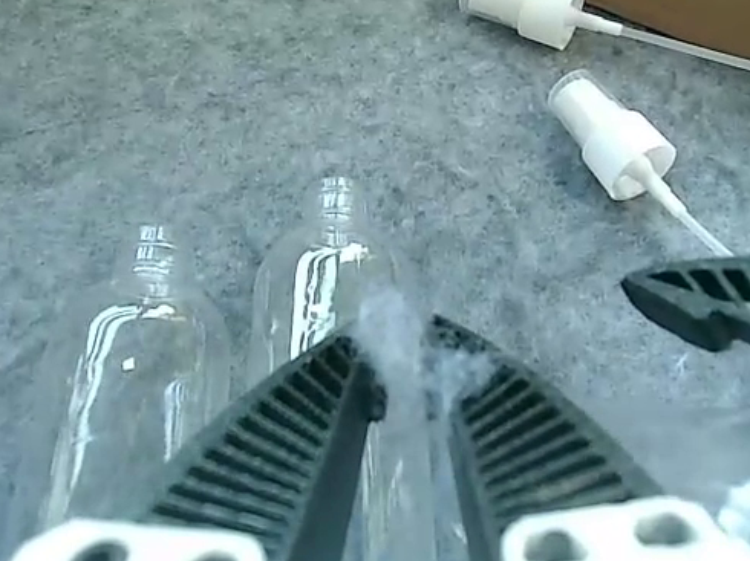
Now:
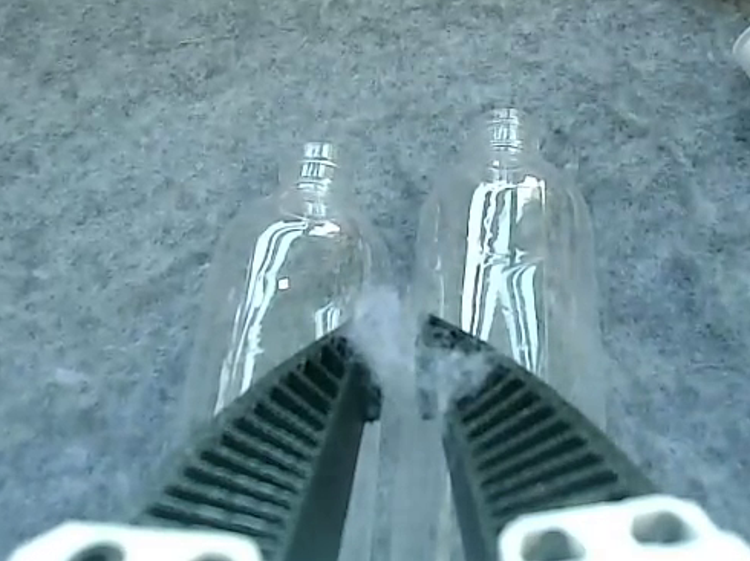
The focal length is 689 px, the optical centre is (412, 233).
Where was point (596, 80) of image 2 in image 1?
[429, 138]
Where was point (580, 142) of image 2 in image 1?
[416, 199]
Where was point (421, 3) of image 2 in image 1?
[265, 76]
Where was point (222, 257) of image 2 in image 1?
[69, 344]
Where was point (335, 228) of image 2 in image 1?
[170, 309]
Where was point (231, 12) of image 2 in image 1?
[78, 97]
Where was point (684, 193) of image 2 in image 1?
[511, 238]
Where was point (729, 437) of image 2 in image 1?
hidden
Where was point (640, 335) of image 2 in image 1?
hidden
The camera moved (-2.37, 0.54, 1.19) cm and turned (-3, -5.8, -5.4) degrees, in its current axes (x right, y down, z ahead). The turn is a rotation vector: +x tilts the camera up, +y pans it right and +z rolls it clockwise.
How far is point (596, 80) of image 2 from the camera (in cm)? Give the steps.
Match in image 1: (429, 138)
Lens distortion: small
Without the rotation = (429, 138) rotated by (3, 5.8, 5.4) degrees = (510, 105)
Shift in x = 510 - 596 = -86 px
Pixels from centre = 510 - 412 = 98 px
Depth = (focal length * move right - pixels from centre * move ahead) / shift = (689 * (-2.37) - 98 * 1.19) / (-86) = (-1632.93 - 116.62) / (-86) = -1749.55 / (-86) = 20.3 cm
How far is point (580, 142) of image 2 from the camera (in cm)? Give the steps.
Match in image 1: (416, 199)
Lens distortion: small
Without the rotation = (416, 199) rotated by (3, 5.8, 5.4) degrees = (491, 166)
Shift in x = 491 - 580 = -89 px
Pixels from centre = 491 - 412 = 79 px
Depth = (focal length * move right - pixels from centre * move ahead) / shift = (689 * (-2.37) - 79 * 1.19) / (-89) = (-1632.93 - 94.01) / (-89) = -1726.94 / (-89) = 19.4 cm
